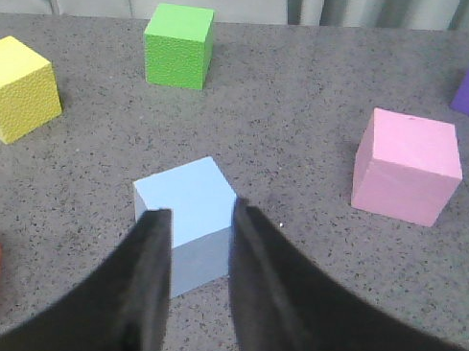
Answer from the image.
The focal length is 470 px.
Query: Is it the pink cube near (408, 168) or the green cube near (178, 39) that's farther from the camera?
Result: the green cube
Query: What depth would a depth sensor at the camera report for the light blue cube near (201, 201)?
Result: 12.2 in
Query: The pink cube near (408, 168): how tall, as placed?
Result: 2.4 in
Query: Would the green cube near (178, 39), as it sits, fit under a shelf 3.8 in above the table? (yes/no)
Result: yes
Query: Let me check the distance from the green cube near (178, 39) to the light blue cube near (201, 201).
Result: 7.8 in
